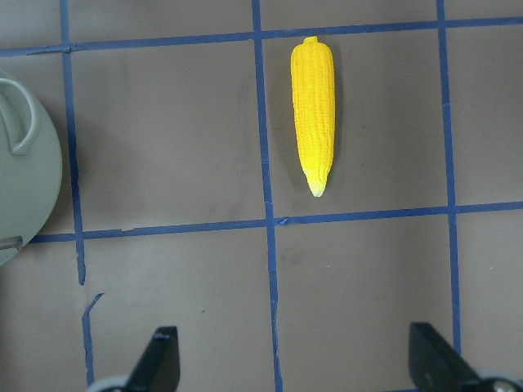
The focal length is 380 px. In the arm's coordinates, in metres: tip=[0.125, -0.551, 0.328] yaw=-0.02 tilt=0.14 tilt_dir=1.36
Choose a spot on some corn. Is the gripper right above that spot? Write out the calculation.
Corn: at (311, 57)
Where the gripper would land: (268, 251)
Offset right in the image ≈ 0.052 m
Offset up in the image ≈ 0.228 m
Image right, in the arm's axes = (cos(yaw), sin(yaw)) = (cos(-0.02), sin(-0.02)) = (1.000, -0.020)
Image up, in the arm's axes = (-sin(yaw), cos(yaw)) = (0.020, 1.000)
Move = offset right × image right + offset up × image up = 0.052 × (1.000, -0.020) + 0.228 × (0.020, 1.000) = (0.057, 0.227) m
New position = tip + move = (0.125, -0.551) + (0.057, 0.227) = (0.182, -0.324) m
Distance to move = √(0.057² + 0.227²) = 0.234 m
Lined up (within 0.02 m)? 0.234 ≥ 0.02, so no
